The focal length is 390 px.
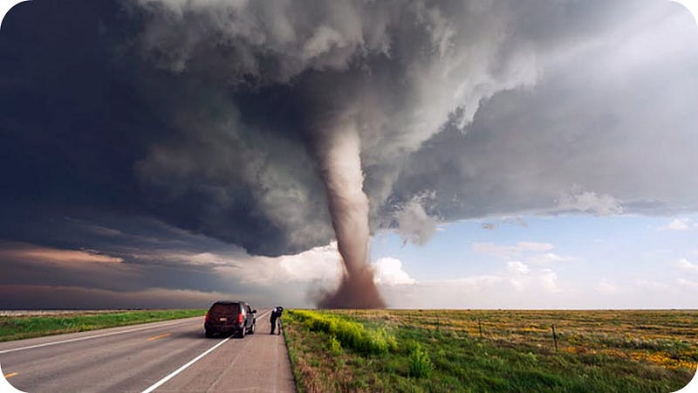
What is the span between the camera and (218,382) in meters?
8.76

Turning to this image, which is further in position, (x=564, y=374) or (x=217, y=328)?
(x=217, y=328)

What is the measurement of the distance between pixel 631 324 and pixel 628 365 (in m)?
42.3

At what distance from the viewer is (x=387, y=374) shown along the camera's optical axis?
1137 cm

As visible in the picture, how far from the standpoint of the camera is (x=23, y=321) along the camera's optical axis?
1212 inches

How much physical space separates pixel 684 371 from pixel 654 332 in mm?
28504

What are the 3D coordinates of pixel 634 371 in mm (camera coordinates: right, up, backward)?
(9945, -6088, -13445)

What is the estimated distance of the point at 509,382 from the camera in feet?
36.8

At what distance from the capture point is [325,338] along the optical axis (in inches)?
885

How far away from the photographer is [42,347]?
14641 mm

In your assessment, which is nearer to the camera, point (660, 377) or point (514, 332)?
point (660, 377)

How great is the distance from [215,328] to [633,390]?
1813 cm

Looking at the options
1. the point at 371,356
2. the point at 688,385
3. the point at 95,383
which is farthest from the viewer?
the point at 371,356

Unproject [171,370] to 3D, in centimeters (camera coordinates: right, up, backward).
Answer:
(-465, -456, -1011)

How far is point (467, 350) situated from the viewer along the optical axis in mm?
18422

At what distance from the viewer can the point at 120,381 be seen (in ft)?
28.4

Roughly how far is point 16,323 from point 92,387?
2885 centimetres

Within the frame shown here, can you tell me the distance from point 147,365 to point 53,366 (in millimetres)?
2259

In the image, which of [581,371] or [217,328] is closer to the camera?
[581,371]

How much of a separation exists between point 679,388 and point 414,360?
7.87 metres

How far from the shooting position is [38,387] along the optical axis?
25.8ft

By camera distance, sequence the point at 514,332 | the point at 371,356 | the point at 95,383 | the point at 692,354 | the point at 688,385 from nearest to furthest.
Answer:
1. the point at 688,385
2. the point at 95,383
3. the point at 371,356
4. the point at 692,354
5. the point at 514,332

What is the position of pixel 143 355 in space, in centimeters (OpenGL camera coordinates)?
(-688, -533, -1293)
